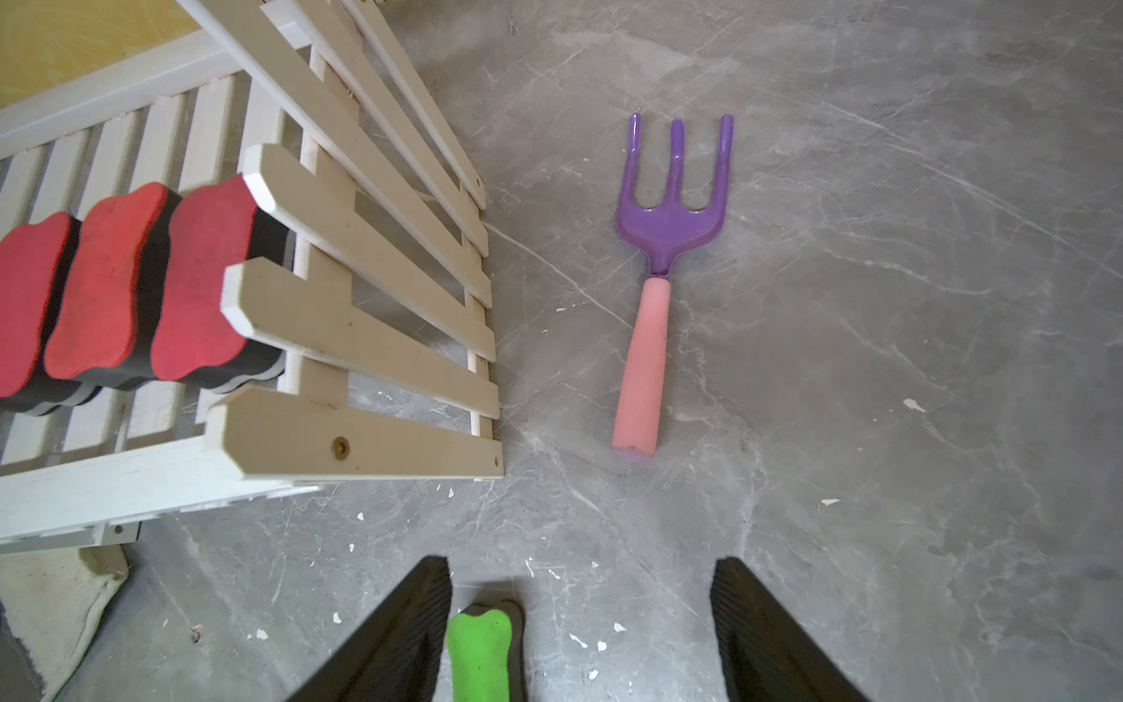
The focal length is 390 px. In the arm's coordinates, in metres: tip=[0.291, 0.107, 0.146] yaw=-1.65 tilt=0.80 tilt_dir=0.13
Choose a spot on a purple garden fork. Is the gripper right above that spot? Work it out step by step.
Purple garden fork: at (664, 230)
Going straight down, the gripper lands at: (625, 528)
Offset right in the image ≈ 0.032 m
Offset up in the image ≈ 0.172 m
Image right, in the arm's axes = (cos(yaw), sin(yaw)) = (cos(-1.65), sin(-1.65)) = (-0.079, -0.997)
Image up, in the arm's axes = (-sin(yaw), cos(yaw)) = (0.997, -0.079)
Move = offset right × image right + offset up × image up = 0.032 × (-0.079, -0.997) + 0.172 × (0.997, -0.079) = (0.169, -0.045) m
Goal = tip + move = (0.291, 0.107) + (0.169, -0.045) = (0.460, 0.062) m
Distance to move = √(0.169² + (-0.045)²) = 0.175 m
Lined up (within 0.02 m)? 0.175 ≥ 0.02, so no
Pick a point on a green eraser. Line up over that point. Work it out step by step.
Green eraser: at (477, 637)
Going straight down, the gripper lands at: (625, 528)
Offset right in the image ≈ -0.078 m
Offset up in the image ≈ -0.050 m
Image right, in the arm's axes = (cos(yaw), sin(yaw)) = (cos(-1.65), sin(-1.65)) = (-0.079, -0.997)
Image up, in the arm's axes = (-sin(yaw), cos(yaw)) = (0.997, -0.079)
Move = offset right × image right + offset up × image up = -0.078 × (-0.079, -0.997) + (-0.050) × (0.997, -0.079) = (-0.044, 0.082) m
Goal = tip + move = (0.291, 0.107) + (-0.044, 0.082) = (0.247, 0.189) m
Distance to move = √((-0.044)² + 0.082²) = 0.093 m
Lined up to begin with (within 0.02 m)? 0.093 ≥ 0.02, so no
